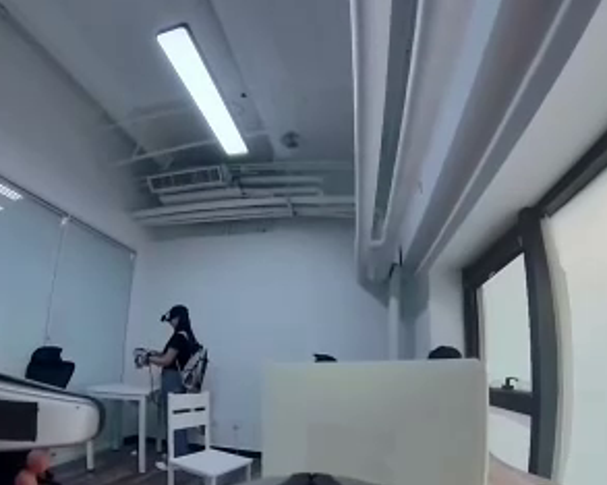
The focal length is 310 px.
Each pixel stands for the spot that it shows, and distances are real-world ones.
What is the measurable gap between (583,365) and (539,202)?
28.61 inches

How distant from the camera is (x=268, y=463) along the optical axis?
291mm

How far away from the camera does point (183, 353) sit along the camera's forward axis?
2.762 meters

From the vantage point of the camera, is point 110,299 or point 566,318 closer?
point 566,318

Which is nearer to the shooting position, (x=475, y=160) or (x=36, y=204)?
(x=475, y=160)

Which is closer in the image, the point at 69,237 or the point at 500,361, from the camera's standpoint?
the point at 500,361

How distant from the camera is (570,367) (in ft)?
3.095

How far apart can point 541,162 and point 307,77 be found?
1.999 m

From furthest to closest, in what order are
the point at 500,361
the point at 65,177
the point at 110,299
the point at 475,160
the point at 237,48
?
1. the point at 110,299
2. the point at 65,177
3. the point at 237,48
4. the point at 500,361
5. the point at 475,160

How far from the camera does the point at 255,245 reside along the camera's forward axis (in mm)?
3623

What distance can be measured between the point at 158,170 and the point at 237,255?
1522 millimetres

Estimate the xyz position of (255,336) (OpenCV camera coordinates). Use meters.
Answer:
(-0.515, 0.987, 3.195)

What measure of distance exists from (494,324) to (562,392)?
2.601 ft

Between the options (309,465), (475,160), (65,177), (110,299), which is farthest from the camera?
(110,299)

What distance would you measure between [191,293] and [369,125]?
291.8 cm

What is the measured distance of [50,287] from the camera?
95.73 inches

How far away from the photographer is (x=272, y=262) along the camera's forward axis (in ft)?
11.498

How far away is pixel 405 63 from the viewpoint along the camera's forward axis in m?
2.156

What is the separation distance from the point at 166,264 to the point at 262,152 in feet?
5.738

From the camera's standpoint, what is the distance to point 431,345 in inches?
77.79

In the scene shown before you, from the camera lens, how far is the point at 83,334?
8.874 ft

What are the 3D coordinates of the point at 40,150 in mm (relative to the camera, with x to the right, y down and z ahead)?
(-2344, -953, 2421)

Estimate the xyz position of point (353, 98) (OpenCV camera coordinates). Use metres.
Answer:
(0.408, -1.234, 2.645)
